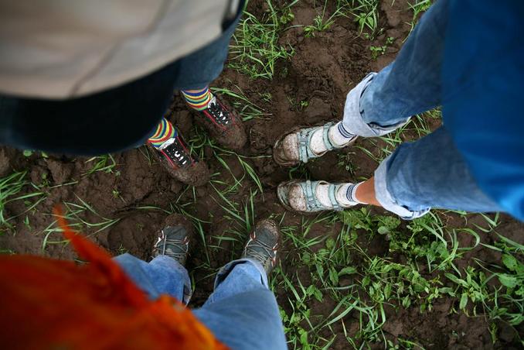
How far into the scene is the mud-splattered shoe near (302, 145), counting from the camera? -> 112.7 centimeters.
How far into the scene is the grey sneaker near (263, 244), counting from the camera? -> 111.9 centimeters.
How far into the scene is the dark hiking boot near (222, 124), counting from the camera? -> 113.4 centimeters.
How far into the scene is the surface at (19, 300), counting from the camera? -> 47.0 centimeters.
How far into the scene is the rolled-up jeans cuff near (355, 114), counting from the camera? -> 95.7 centimeters.
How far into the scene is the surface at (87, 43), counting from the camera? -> 48.3 centimeters.
